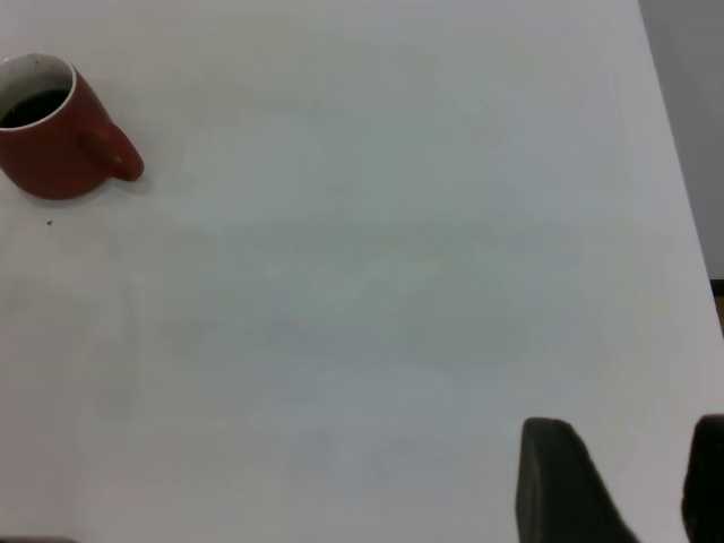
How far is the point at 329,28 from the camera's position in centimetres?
67.9

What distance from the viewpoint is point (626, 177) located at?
58.5 centimetres

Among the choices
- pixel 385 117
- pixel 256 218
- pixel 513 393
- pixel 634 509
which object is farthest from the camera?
pixel 385 117

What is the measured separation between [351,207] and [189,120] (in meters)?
0.175

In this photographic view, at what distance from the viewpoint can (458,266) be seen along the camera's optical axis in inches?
21.44

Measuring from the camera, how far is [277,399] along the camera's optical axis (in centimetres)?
49.3

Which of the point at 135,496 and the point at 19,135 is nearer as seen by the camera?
the point at 135,496

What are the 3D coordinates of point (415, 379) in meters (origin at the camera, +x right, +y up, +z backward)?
(0.043, -0.074, -0.499)

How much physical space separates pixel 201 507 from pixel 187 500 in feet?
0.037

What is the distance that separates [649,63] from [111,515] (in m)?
0.594

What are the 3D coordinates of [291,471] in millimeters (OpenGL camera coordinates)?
(-44, -132, -468)

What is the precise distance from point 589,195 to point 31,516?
0.482 m

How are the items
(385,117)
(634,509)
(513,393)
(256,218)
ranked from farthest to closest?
(385,117) → (256,218) → (513,393) → (634,509)

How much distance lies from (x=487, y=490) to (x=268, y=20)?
1.599 feet

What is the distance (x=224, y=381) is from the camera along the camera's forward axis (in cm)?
50.0

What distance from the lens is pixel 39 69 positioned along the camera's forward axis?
543mm

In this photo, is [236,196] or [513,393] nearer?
[513,393]

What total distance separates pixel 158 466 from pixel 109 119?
277 mm

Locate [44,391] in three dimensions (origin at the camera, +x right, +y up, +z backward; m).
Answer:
(-0.223, -0.082, -0.499)

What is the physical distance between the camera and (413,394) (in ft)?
1.618

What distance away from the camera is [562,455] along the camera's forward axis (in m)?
0.107

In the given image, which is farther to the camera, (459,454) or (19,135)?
(19,135)

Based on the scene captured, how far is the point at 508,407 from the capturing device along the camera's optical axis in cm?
48.7
